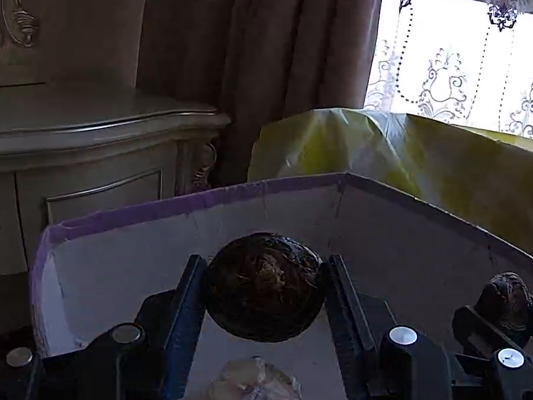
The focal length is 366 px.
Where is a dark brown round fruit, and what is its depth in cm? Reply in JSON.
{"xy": [263, 291], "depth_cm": 10.4}
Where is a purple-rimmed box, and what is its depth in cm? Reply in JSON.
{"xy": [206, 200], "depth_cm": 28.9}
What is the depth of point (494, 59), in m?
0.569
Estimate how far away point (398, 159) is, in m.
0.465
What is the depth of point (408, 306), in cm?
33.6
